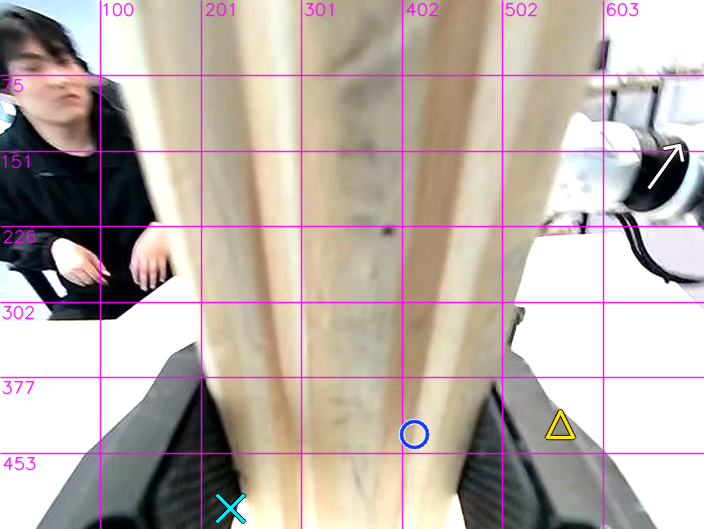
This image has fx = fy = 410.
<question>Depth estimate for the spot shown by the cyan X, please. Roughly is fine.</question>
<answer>The spot shown by the cyan X has a depth from the camera of 7 centimetres.</answer>
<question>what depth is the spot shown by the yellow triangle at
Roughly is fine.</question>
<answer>The estimated depth of the spot shown by the yellow triangle from the camera is 6 centimetres.</answer>
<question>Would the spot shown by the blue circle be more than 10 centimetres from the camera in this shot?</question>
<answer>no</answer>
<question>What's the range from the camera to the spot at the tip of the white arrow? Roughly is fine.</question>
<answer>The distance from the camera to the spot at the tip of the white arrow comes out to 31 centimetres.</answer>
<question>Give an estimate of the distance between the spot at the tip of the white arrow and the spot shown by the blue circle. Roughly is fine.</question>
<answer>A string stretched from the spot at the tip of the white arrow to the spot shown by the blue circle would measure 35 centimetres.</answer>
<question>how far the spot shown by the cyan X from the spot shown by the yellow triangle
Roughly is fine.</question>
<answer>Straight-line distance, the spot shown by the cyan X to the spot shown by the yellow triangle: 6 centimetres.</answer>
